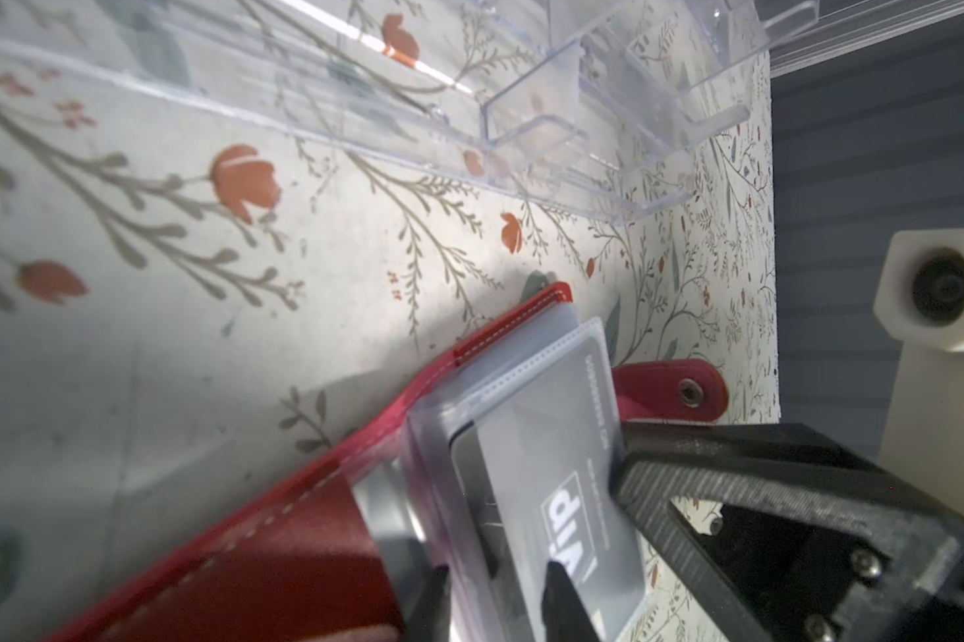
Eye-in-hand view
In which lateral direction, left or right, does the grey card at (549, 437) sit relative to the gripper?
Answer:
Right.
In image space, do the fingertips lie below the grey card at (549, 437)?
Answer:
Yes.
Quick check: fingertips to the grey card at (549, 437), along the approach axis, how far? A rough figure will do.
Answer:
2cm.
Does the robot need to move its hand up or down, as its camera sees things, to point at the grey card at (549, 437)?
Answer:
Up.
